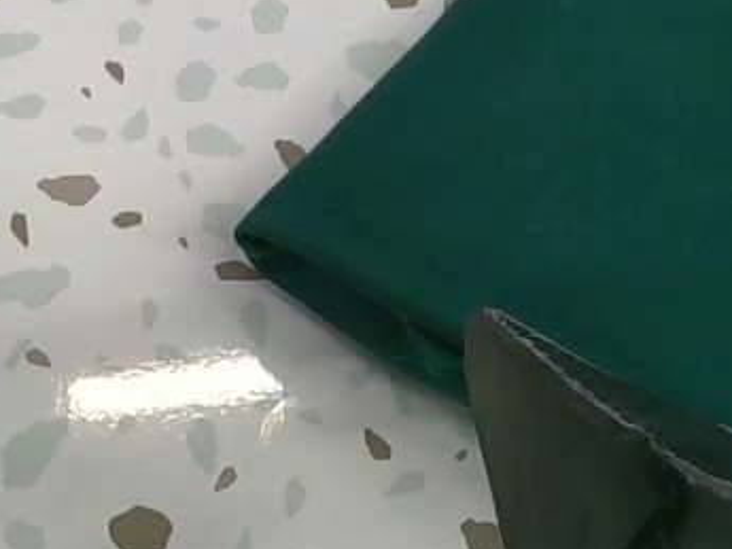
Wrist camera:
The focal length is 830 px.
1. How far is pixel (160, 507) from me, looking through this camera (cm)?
25.6 centimetres, roughly.
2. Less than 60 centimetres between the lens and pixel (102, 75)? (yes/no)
Yes.
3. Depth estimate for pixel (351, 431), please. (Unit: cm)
28.5 centimetres.
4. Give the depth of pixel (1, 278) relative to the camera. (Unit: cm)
25.7 centimetres.
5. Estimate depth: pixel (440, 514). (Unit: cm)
Estimated at 28.8 centimetres.
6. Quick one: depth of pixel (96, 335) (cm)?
That's 26.4 centimetres.
